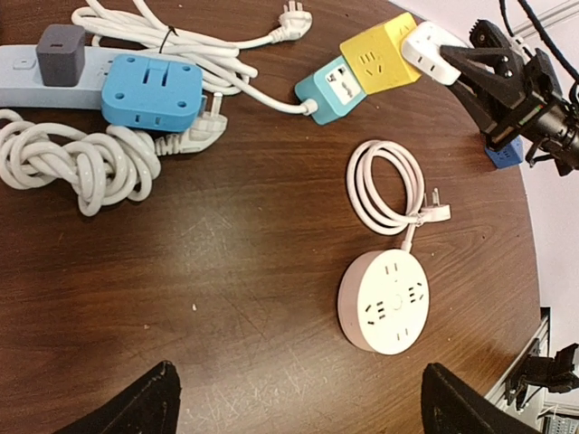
**What is the forward (approach-axis) distance from the jaw tips to the yellow cube socket at (373, 53)? I need it in cm. Return JSON.**
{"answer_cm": 22.3}

**Up or down in my own frame, to aim at the yellow cube socket at (373, 53)? Return JSON.**
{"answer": "up"}

**How far should the end effector advance along its axis to be level with the blue square adapter at (149, 94)? I need it in cm. Return JSON.**
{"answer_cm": 11.6}

**Right or left: which way to slide the gripper toward the blue square adapter at (149, 94)? Return JSON.**
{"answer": "left"}

